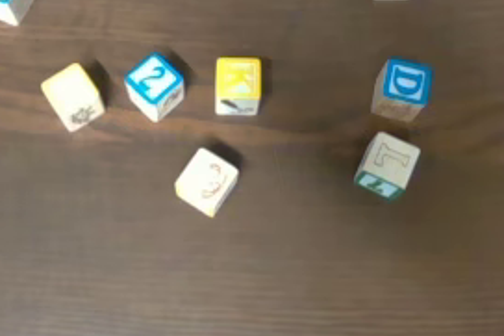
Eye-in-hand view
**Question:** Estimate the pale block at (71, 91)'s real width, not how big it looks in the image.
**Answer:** about 0.031 metres

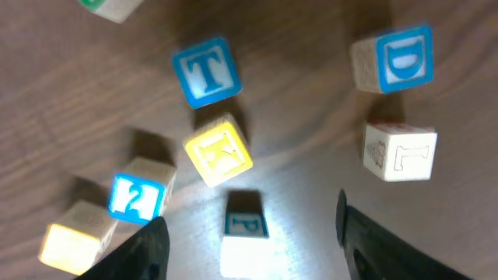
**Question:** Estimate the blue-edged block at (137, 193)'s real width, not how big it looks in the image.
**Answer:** about 0.031 metres

